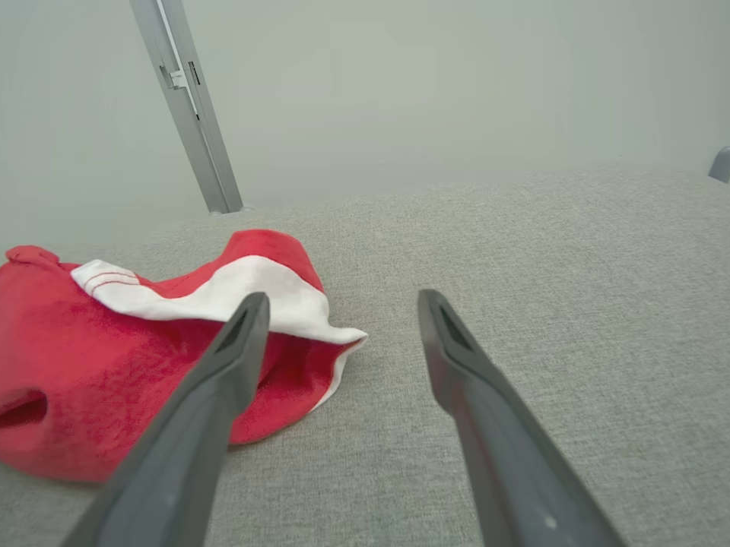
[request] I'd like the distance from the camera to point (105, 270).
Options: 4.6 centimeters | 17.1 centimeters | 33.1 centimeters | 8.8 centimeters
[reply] 17.1 centimeters
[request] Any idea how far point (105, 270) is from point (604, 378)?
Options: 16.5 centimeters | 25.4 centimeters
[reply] 25.4 centimeters
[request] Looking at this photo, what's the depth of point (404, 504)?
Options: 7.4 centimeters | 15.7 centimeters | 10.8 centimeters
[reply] 15.7 centimeters
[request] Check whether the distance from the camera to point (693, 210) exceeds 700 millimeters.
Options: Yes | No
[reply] No
